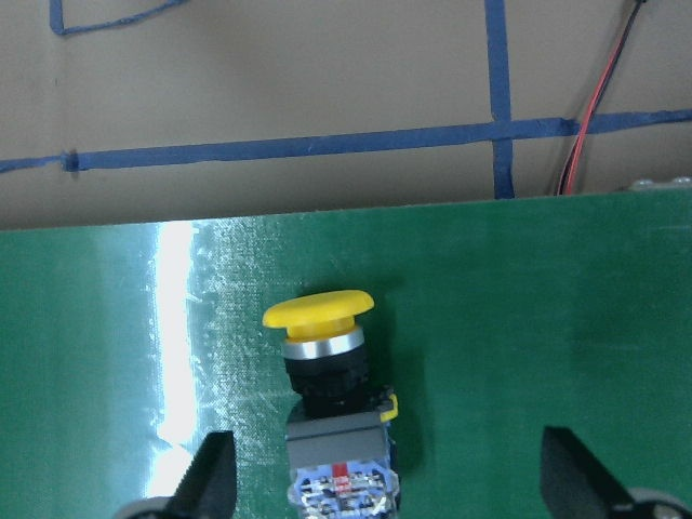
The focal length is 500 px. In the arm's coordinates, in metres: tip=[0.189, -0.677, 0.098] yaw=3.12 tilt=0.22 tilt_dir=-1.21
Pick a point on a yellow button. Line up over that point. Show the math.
Yellow button: pixel (320, 316)
Where the gripper would land: (386, 436)
Gap right in the picture ≈ -0.022 m
Gap up in the picture ≈ 0.041 m
Picture right, in the arm's axes = (cos(yaw), sin(yaw)) = (cos(3.12), sin(3.12)) = (-1.000, 0.022)
Picture up, in the arm's axes = (-sin(yaw), cos(yaw)) = (-0.022, -1.000)
Move = gap right × picture right + gap up × picture up = -0.022 × (-1.000, 0.022) + 0.041 × (-0.022, -1.000) = (0.021, -0.041) m
Target = tip + move = (0.189, -0.677) + (0.021, -0.041) = (0.210, -0.718) m
Length of the move = √(0.021² + (-0.041)²) = 0.046 m
Lined up to begin with (within 0.02 m)? 0.046 ≥ 0.02, so no
